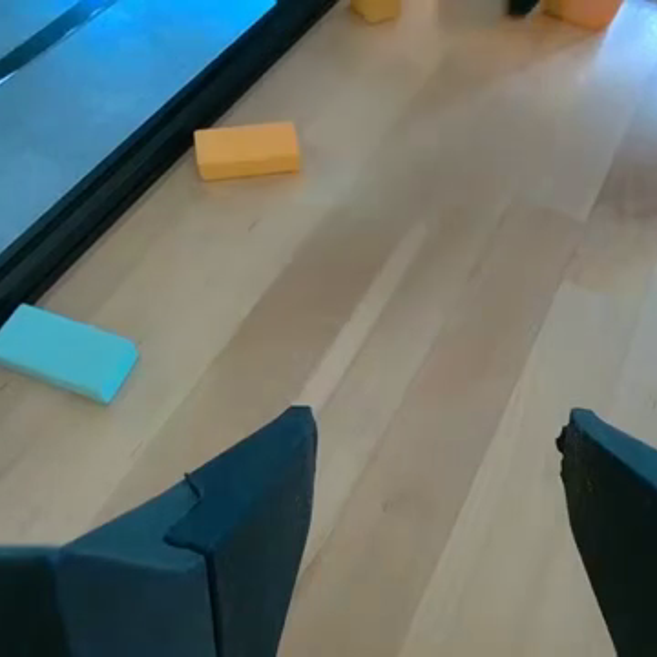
Q: Horizontal direction for moving the orange block @ column 245, row 150 to the teal block @ column 64, row 351? (left/right)
A: Left
Q: To put the orange block @ column 245, row 150 at the teal block @ column 64, row 351, which way in the frame must it move? Answer with up or down.
A: Down
